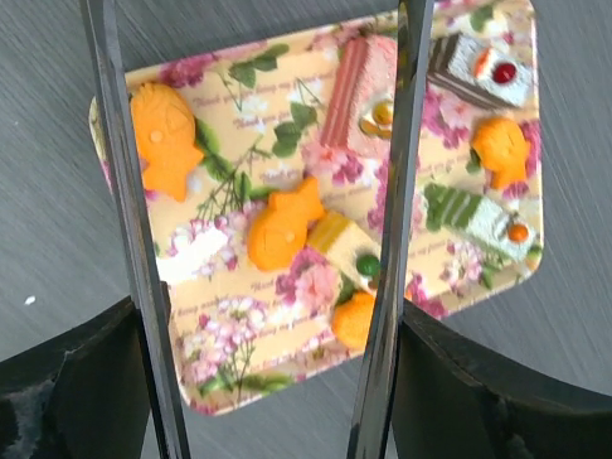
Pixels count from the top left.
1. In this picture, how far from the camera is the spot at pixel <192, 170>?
11.0 in
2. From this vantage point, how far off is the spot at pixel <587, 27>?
15.0 in
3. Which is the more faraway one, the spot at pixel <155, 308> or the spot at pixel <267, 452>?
the spot at pixel <267, 452>
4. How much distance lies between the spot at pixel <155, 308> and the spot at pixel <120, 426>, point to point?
1.4 in
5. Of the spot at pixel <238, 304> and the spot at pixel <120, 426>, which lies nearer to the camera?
the spot at pixel <120, 426>
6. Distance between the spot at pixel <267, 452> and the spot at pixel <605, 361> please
13.9 in
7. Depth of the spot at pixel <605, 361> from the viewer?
19.5 in
